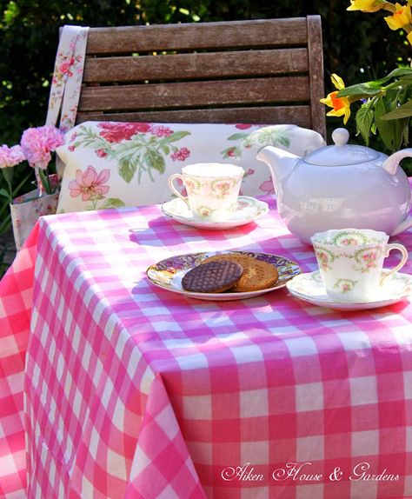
Query: Determine the physical width of the rose patterned teacup at pixel [355, 262].
Result: 0.09 metres
Query: Please tell me whether the floral cushion or the patterned plate at pixel [186, 262] is farther from the camera.
Result: The floral cushion
Query: From end to end, how long is the teapot lid?
Result: 0.09 metres
Query: What is the length of the floral cushion at its widest or tallest, whichever is longer?
Result: 0.44 metres
Query: In this image, which is closer: the second saucer at pixel [236, 219] or the biscuit at pixel [250, 272]?
Result: The biscuit
